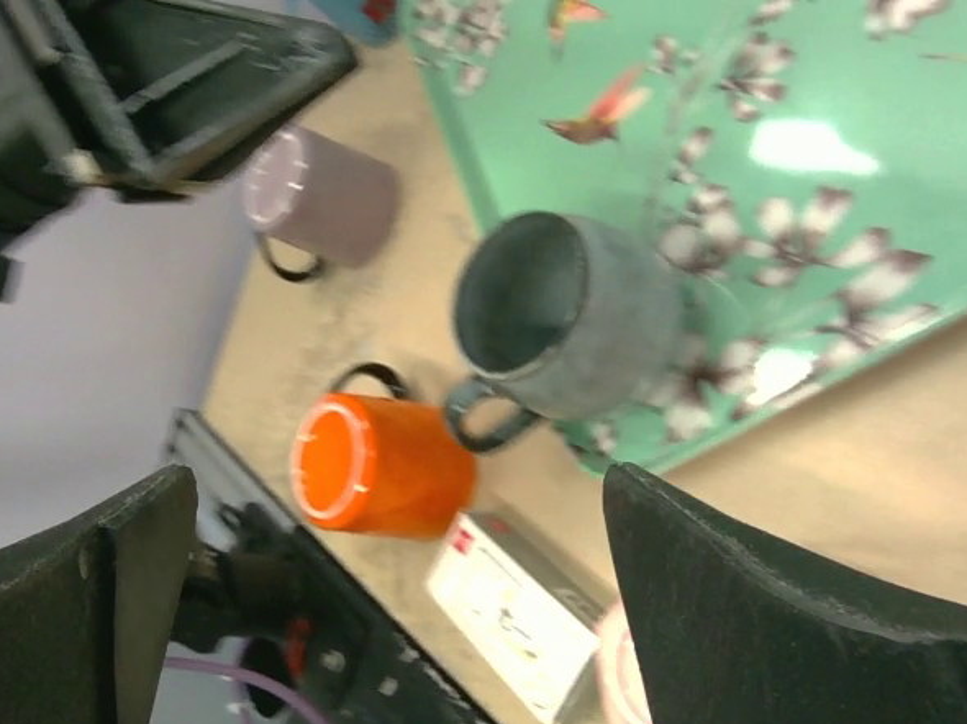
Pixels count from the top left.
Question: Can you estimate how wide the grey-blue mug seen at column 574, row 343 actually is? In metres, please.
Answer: 0.106 m.

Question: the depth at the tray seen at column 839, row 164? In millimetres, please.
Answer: 310 mm.

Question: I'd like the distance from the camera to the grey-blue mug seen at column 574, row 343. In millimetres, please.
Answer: 300 mm.

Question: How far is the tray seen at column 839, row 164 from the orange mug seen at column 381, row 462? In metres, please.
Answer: 0.265 m.

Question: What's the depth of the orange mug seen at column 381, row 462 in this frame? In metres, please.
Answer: 0.404 m.

